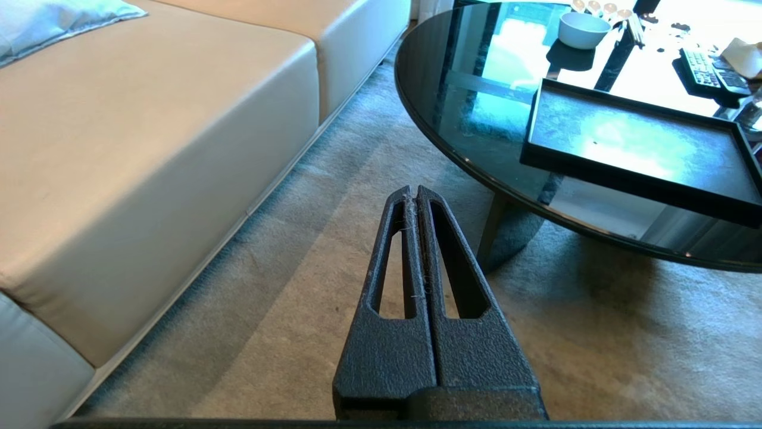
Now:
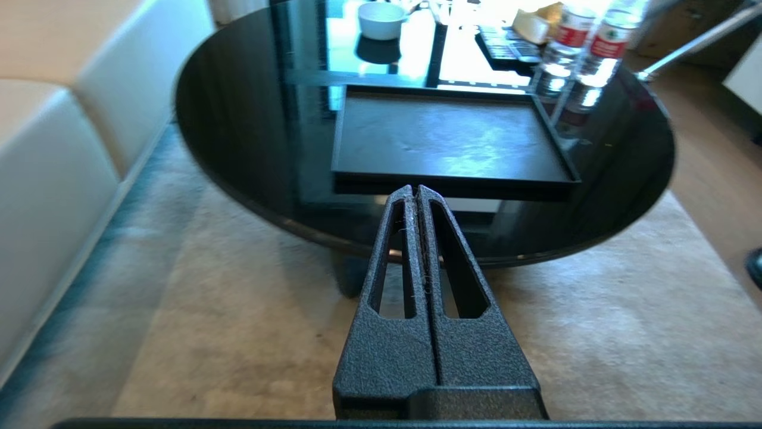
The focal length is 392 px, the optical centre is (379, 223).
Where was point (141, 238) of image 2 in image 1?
[317, 176]
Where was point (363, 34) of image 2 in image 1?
[560, 40]
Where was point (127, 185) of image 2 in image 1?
[320, 131]
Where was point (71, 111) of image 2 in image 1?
[313, 61]
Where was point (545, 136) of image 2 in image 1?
[743, 162]
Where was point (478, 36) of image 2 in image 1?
[680, 60]
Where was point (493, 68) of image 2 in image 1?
[689, 92]
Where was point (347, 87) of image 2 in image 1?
[543, 82]
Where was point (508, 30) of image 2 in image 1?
[716, 59]
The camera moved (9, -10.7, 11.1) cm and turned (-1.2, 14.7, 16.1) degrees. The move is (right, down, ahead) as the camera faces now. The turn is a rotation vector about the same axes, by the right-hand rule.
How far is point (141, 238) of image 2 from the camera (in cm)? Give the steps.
Same point in image 1: (317, 176)
Lens distortion: small
Without the rotation = (317, 176) rotated by (1.2, -14.7, -16.1) degrees = (195, 199)
Disparity in x = 195 - 141 = 54 px
Pixels from centre = 195 - 379 = -184 px
Depth = (focal length · move right - pixels from centre · move ahead) / disparity = (392 · 9 - (-184) · 11.1) / 54 = (3528 - (-2042.4)) / 54 = 5570.4 / 54 = 103.2 cm
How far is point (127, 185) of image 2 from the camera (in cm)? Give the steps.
Same point in image 1: (320, 131)
Lens distortion: small
Without the rotation = (320, 131) rotated by (1.2, -14.7, -16.1) degrees = (184, 151)
Disparity in x = 184 - 127 = 57 px
Pixels from centre = 184 - 379 = -195 px
Depth = (focal length · move right - pixels from centre · move ahead) / disparity = (392 · 9 - (-195) · 11.1) / 57 = (3528 - (-2164.5)) / 57 = 5692.5 / 57 = 99.9 cm
